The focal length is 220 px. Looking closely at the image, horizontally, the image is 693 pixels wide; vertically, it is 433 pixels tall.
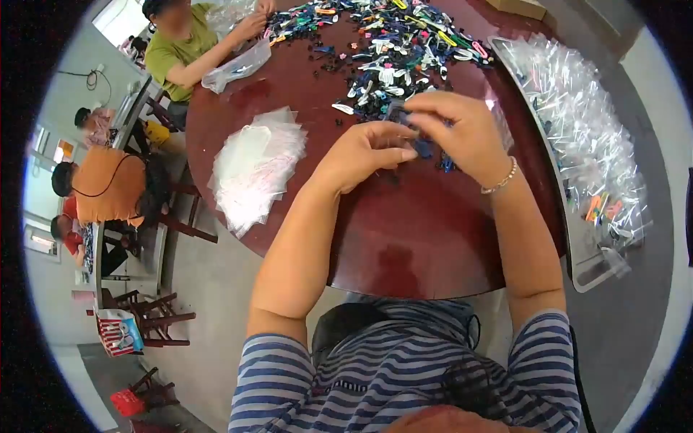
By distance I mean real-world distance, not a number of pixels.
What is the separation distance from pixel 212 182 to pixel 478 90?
2.058ft

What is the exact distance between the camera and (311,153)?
36.5 centimetres

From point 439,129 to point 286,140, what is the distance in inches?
11.00

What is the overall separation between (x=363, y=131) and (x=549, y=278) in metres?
0.322

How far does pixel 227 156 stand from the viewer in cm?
37.0

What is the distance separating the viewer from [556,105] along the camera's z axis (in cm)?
29.6

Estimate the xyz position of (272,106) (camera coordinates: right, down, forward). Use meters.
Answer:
(-0.203, -0.240, 0.411)

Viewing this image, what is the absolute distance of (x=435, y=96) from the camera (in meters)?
0.199

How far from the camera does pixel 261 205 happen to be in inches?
13.74

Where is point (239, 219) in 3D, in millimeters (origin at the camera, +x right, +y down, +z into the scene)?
(-222, 4, 347)

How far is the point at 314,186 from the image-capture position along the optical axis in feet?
0.859

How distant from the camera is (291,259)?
0.888 feet

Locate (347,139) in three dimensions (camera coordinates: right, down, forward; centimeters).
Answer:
(-2.3, -9.5, 26.2)

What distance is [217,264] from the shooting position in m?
1.128

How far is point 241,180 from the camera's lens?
0.356m
